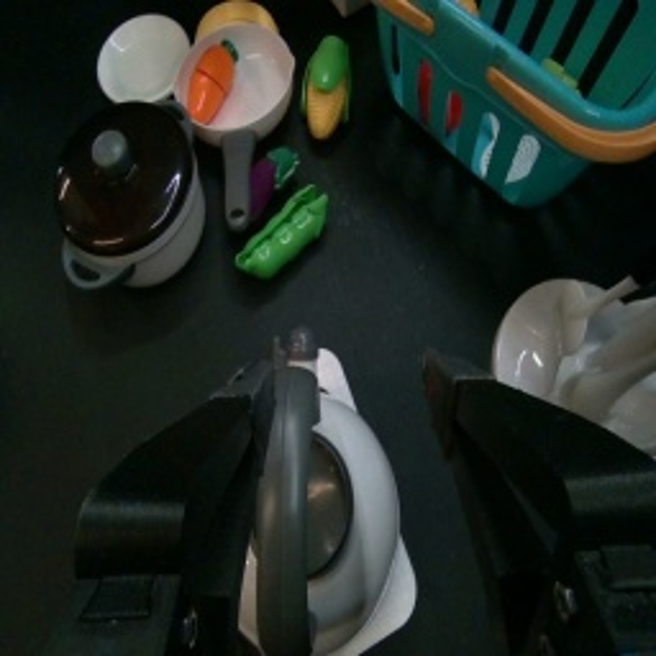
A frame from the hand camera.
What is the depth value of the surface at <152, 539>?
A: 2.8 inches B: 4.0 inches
A: 2.8 inches
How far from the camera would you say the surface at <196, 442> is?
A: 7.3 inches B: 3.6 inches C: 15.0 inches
B: 3.6 inches
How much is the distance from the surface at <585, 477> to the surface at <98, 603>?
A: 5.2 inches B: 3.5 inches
B: 3.5 inches
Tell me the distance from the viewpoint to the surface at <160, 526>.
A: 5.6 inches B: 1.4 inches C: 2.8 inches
C: 2.8 inches
